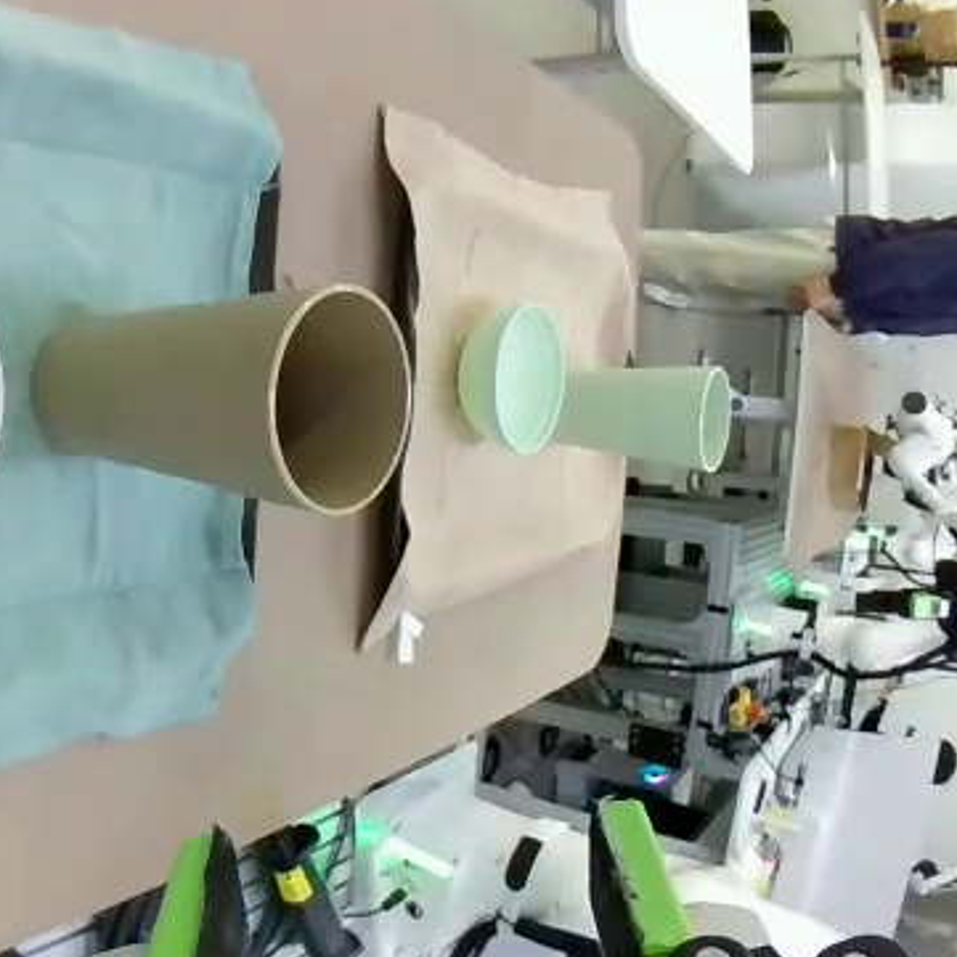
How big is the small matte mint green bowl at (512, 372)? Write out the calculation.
Real span ≈ 11.0 cm
Edges: (512, 308), (512, 449)
Apparent span = 449 - 308 = 141 px
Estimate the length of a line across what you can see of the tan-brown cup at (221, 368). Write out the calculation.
Real span ≈ 6.9 cm
Edges: (221, 303), (221, 486)
Apparent span = 486 - 303 = 183 px
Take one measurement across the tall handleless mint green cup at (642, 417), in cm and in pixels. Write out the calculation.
Real span ≈ 7.3 cm
Edges: (642, 369), (642, 459)
Apparent span = 459 - 369 = 90 px
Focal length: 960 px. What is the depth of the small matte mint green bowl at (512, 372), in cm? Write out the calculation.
Depth = focal length · real span / apparent span = 960 · 11.0 / 141 = 74.9 cm
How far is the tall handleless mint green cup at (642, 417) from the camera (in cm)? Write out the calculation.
Depth = focal length · real span / apparent span = 960 · 7.3 / 90 = 77.9 cm
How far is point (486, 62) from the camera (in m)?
0.822
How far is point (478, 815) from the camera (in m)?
1.024
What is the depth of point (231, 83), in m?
0.497
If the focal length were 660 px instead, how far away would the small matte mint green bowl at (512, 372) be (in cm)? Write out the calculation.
Depth = focal length · real span / apparent span = 660 · 11.0 / 141 = 51.5 cm
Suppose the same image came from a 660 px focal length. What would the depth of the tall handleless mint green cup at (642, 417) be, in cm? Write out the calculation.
Depth = focal length · real span / apparent span = 660 · 7.3 / 90 = 53.5 cm
